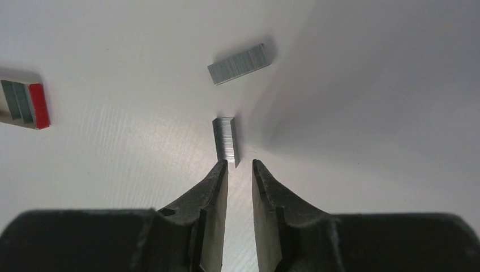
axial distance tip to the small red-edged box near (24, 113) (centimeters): 6.0
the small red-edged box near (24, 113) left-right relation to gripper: left
